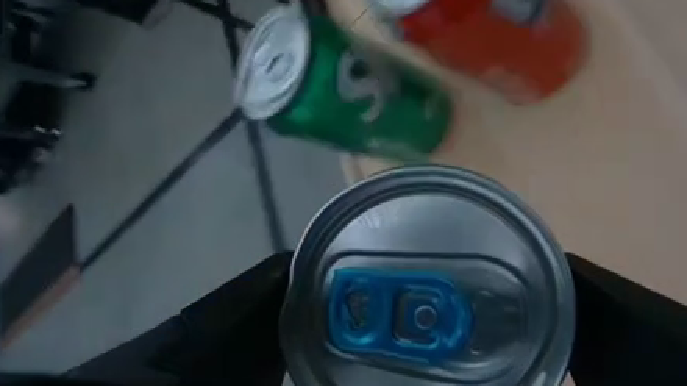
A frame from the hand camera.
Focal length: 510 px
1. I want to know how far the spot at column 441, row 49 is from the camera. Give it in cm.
20.9
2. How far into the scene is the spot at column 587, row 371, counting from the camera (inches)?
3.4
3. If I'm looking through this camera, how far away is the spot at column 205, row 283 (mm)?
2077
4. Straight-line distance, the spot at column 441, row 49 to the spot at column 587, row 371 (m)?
0.153
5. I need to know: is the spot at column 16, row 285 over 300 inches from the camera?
nope
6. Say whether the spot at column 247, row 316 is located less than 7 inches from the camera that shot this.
yep
